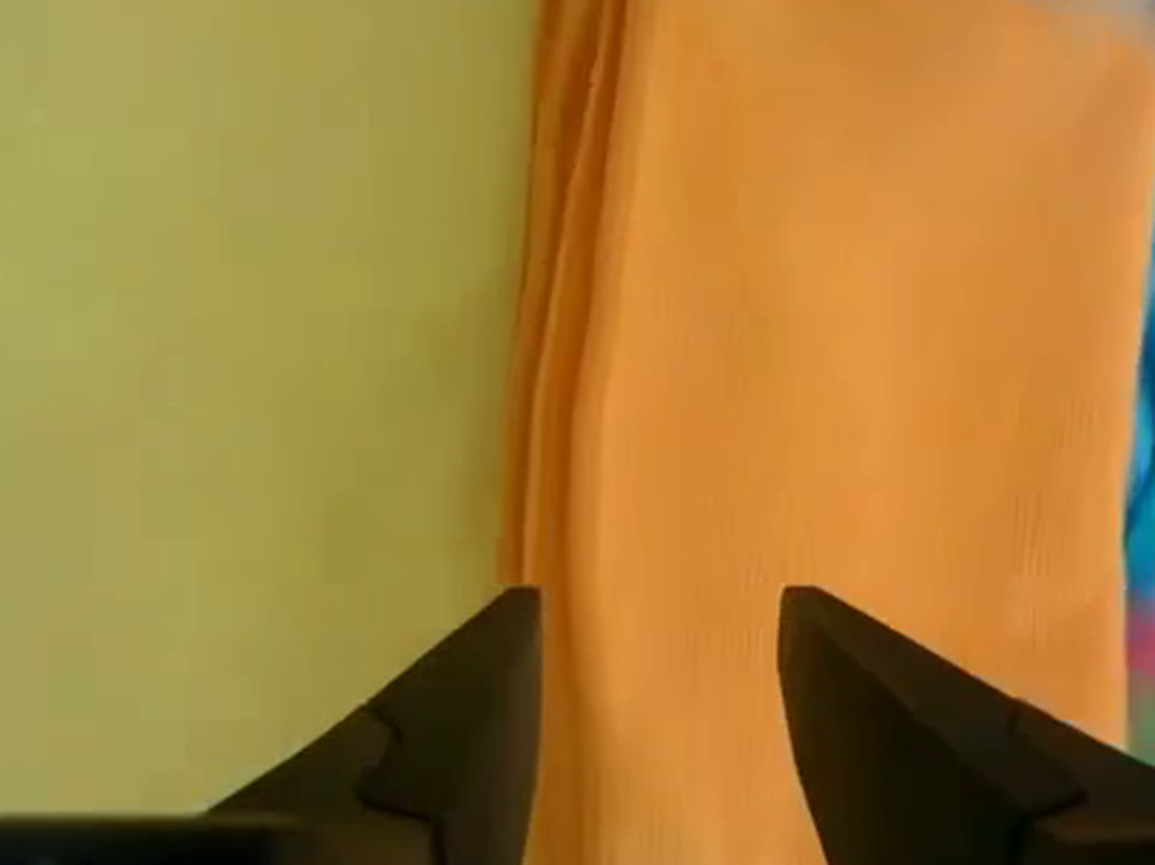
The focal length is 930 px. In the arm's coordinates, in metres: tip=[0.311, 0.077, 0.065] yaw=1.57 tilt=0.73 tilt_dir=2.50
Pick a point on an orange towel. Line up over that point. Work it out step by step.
Orange towel: at (852, 157)
Spot straight below the gripper: (463, 637)
Gap right in the picture ≈ 0.062 m
Gap up in the picture ≈ 0.091 m
Picture right, in the arm's axes = (cos(yaw), sin(yaw)) = (cos(1.57), sin(1.57)) = (0.001, 1.000)
Picture up, in the arm's axes = (-sin(yaw), cos(yaw)) = (-1.000, 0.001)
Move = gap right · picture right + gap up · picture up = 0.062 · (0.001, 1.000) + 0.091 · (-1.000, 0.001) = (-0.091, 0.062) m
New position = tip + move = (0.311, 0.077) + (-0.091, 0.062) = (0.220, 0.139) m
Distance to move = √((-0.091)² + 0.062²) = 0.110 m
Lined up before moving (within 0.02 m)? 0.110 ≥ 0.02, so no
